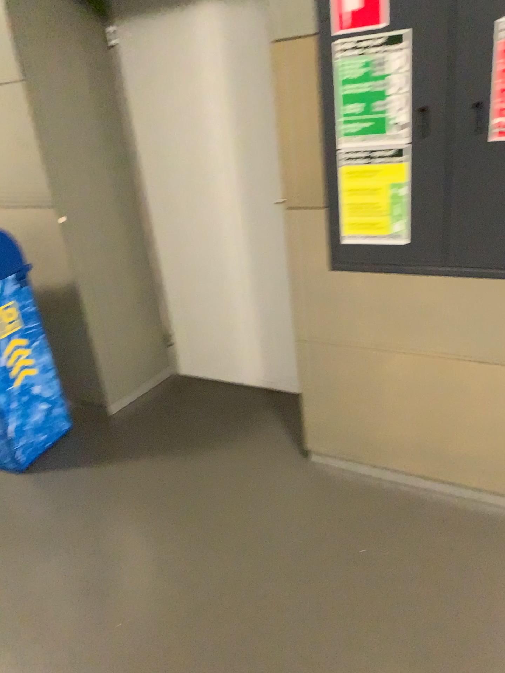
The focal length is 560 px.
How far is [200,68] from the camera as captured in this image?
241 cm

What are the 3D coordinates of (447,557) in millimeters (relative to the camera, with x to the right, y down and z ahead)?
(637, 743, 1816)

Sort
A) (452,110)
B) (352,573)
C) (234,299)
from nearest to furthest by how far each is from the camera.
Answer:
1. (452,110)
2. (352,573)
3. (234,299)

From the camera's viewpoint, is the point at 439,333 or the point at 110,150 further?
the point at 110,150

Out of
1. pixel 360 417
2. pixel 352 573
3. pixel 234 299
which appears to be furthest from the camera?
pixel 234 299

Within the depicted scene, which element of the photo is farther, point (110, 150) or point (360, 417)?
point (110, 150)

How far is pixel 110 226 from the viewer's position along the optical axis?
2656 millimetres

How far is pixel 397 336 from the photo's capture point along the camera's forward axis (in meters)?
1.93

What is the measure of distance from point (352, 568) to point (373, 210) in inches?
45.6

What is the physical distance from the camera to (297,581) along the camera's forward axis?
5.90ft

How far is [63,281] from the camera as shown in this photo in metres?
2.63

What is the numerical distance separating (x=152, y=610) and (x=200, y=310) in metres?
1.58

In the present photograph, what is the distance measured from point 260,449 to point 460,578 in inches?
39.0

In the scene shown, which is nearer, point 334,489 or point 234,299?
point 334,489

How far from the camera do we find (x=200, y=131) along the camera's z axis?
8.33 ft

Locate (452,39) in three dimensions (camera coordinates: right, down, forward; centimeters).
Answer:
(53, -77, 148)

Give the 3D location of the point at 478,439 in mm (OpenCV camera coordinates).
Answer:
(786, 380, 1930)

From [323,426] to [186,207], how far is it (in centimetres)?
127

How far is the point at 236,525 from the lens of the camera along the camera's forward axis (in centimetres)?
206

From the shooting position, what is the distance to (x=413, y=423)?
2041 mm

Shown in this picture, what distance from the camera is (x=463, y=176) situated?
1605mm

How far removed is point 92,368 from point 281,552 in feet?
4.58

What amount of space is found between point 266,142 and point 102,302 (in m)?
1.07
